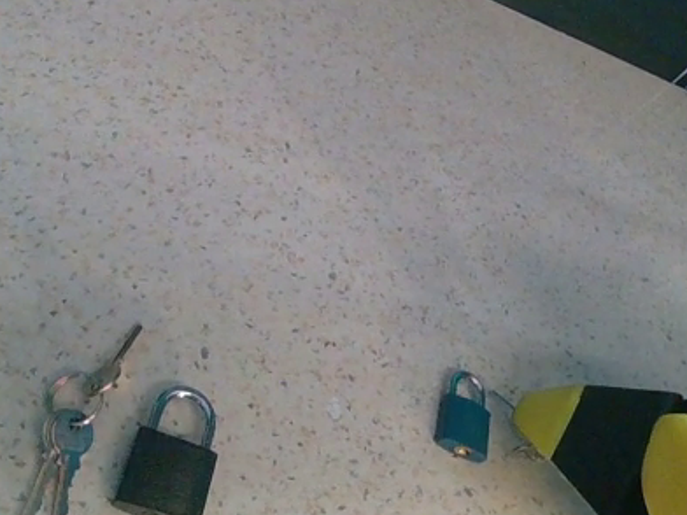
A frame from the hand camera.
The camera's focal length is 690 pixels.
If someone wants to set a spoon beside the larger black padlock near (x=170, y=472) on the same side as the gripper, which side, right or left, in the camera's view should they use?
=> Right
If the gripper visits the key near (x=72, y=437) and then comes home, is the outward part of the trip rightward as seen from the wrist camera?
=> No
